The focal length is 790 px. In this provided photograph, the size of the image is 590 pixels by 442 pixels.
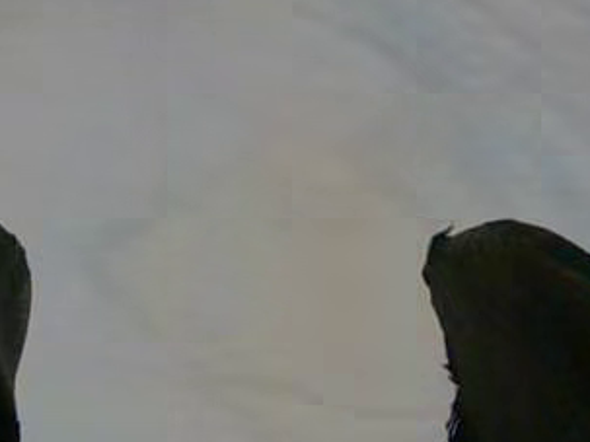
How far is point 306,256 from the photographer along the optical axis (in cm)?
28.0

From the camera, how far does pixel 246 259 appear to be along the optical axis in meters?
0.275

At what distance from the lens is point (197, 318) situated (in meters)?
0.257

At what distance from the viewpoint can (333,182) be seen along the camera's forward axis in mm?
305

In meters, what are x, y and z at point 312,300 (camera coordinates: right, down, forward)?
(0.005, 0.027, 0.268)

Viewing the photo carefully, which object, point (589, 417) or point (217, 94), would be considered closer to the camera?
point (589, 417)

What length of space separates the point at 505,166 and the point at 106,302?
0.167m

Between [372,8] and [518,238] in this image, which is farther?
[372,8]

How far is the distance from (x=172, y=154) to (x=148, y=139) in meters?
0.012

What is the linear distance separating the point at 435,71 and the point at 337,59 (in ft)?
0.142

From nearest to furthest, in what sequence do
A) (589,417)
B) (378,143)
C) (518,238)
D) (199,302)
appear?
(589,417)
(518,238)
(199,302)
(378,143)

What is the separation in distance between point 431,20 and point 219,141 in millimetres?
137

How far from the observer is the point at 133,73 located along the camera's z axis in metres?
0.329

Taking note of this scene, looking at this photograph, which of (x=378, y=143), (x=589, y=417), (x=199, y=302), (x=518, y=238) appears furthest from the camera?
(x=378, y=143)

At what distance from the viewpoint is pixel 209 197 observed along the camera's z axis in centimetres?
29.0

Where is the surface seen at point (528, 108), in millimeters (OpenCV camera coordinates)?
(98, -48, 351)

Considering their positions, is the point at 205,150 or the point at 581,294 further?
the point at 205,150

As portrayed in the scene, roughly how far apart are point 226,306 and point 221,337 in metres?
0.012

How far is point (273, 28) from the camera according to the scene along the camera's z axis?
364mm

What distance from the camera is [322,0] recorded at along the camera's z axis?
15.09 inches

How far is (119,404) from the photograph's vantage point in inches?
9.19

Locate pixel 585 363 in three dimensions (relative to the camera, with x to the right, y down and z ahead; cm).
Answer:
(2.5, 1.3, 7.6)

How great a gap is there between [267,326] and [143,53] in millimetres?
146
